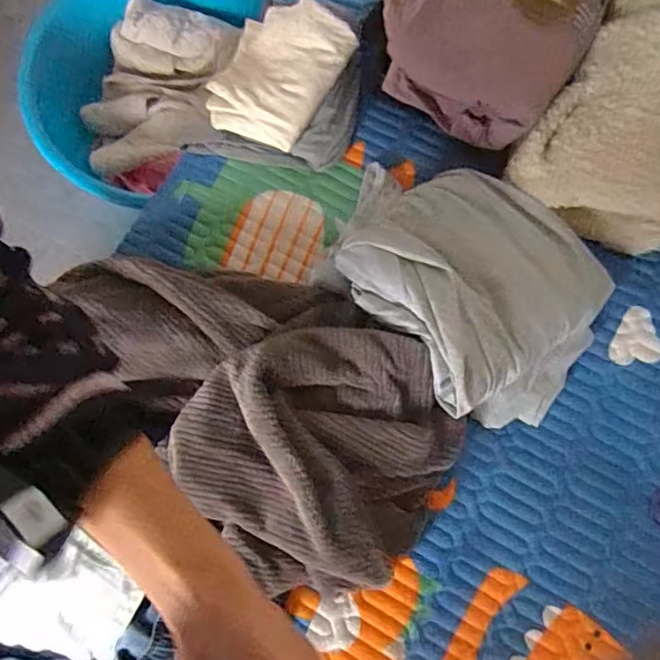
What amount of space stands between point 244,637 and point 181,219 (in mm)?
516

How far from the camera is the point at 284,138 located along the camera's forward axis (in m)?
0.656

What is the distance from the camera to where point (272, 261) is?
663mm

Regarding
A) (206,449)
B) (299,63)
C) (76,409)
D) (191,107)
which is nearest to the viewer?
(76,409)

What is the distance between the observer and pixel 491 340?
0.530 m

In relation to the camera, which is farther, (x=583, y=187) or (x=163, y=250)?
(x=163, y=250)

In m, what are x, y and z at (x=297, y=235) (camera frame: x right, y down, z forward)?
(-0.037, -0.110, 0.665)

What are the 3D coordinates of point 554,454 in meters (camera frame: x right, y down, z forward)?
(0.231, 0.128, 0.588)

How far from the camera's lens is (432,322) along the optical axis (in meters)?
0.517

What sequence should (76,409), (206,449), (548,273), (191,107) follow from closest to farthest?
(76,409) < (206,449) < (548,273) < (191,107)

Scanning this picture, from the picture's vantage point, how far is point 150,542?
0.967ft

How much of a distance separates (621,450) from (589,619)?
6.55 inches

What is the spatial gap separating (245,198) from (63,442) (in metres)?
0.436

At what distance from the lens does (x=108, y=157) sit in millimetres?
1174

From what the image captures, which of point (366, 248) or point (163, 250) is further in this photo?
point (163, 250)

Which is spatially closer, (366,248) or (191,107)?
(366,248)

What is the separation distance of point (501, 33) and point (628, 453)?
0.433 meters

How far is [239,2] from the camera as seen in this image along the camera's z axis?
119.0 centimetres

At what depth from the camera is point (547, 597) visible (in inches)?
21.78

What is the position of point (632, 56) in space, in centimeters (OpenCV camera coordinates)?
(28.8, -26.1, 54.6)

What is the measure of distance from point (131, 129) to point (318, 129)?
69.1 centimetres

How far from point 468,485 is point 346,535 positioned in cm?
15.3

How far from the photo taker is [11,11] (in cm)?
141.6
